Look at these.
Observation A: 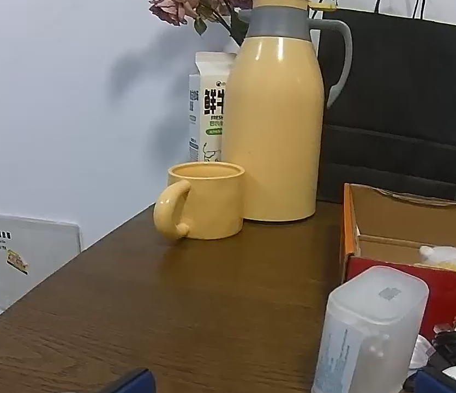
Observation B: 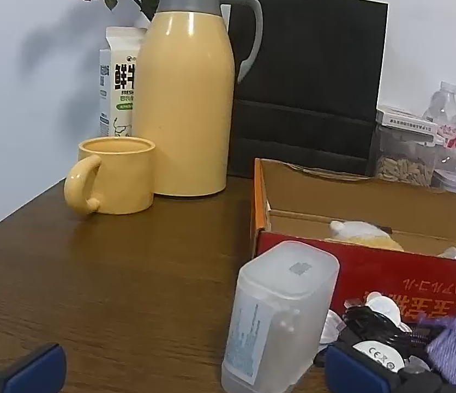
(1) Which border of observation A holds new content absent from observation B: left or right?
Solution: Left.
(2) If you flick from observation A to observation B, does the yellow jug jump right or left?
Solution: Left.
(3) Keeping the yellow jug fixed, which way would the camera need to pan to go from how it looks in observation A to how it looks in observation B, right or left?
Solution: Right.
